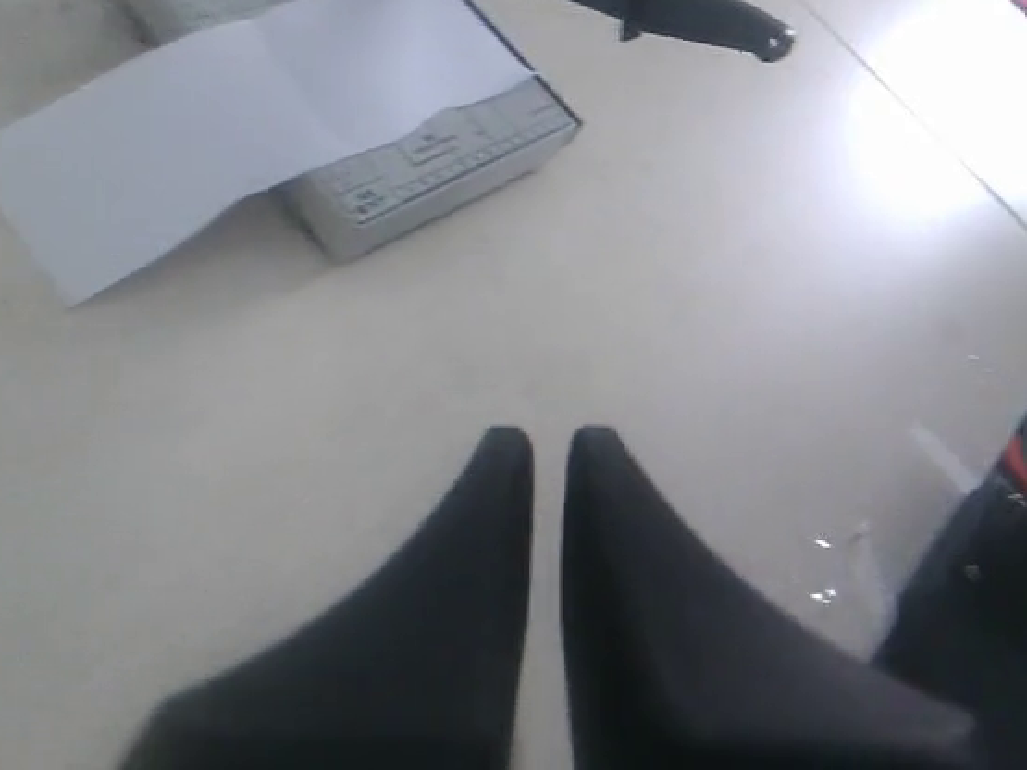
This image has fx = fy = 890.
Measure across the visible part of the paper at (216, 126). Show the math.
Physical span ≈ 29.3 cm
Opposite edges: (13, 226), (464, 4)
Span in pixels = √((464 − 13)² + (226 − 4)²) = 503 px
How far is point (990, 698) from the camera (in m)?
0.49
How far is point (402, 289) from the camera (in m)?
0.48
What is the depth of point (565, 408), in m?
0.49
